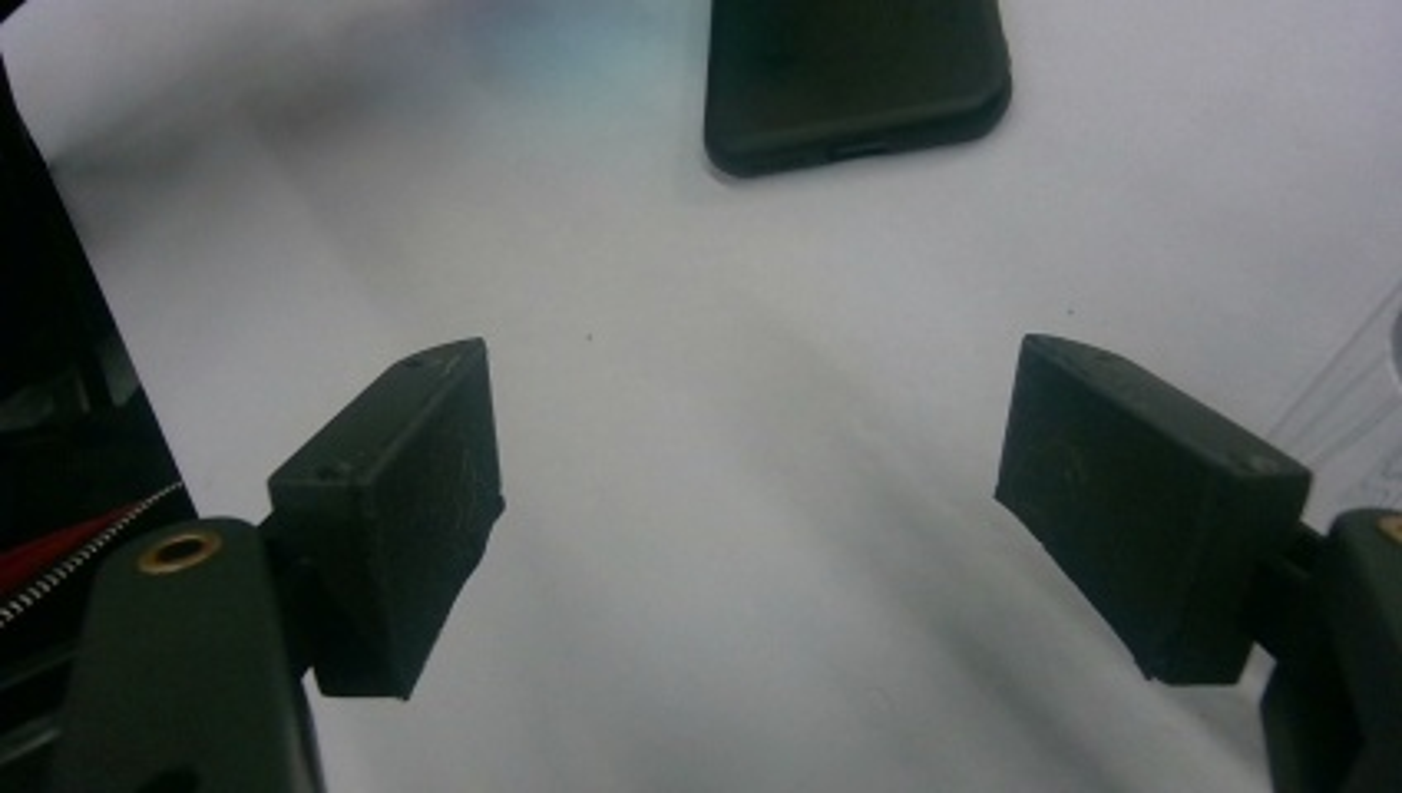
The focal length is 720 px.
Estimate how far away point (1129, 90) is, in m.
0.168
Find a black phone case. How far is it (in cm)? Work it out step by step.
Pixel: (858, 80)
Edges: (709, 89), (1010, 89)
Size in the image = 1010 − 709 = 301 px
True size ≈ 7.7 cm
Distance from the camera = focal length × true size / size in the image = 720 × 7.7 / 301 = 18.4 cm
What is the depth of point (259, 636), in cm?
5.8
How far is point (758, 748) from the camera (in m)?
0.134
